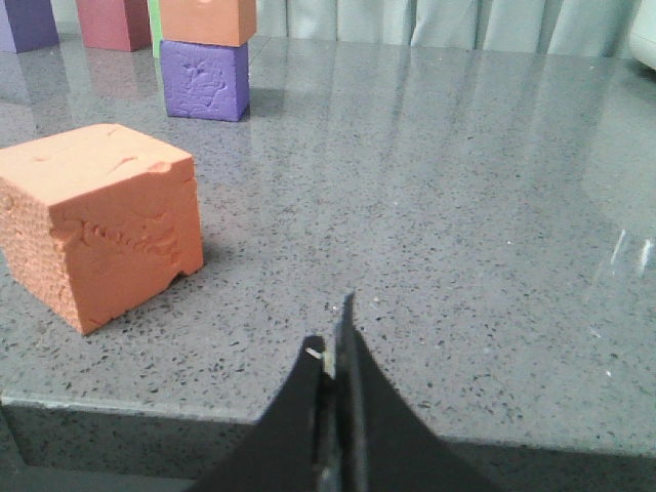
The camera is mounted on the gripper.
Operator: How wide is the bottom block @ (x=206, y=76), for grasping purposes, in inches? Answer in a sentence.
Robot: A grasp on the bottom block @ (x=206, y=76) requires a jaw opening of about 2.7 inches.
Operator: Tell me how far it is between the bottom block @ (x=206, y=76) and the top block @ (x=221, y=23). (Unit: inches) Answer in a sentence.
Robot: The Euclidean distance from the bottom block @ (x=206, y=76) to the top block @ (x=221, y=23) measures 1.7 inches.
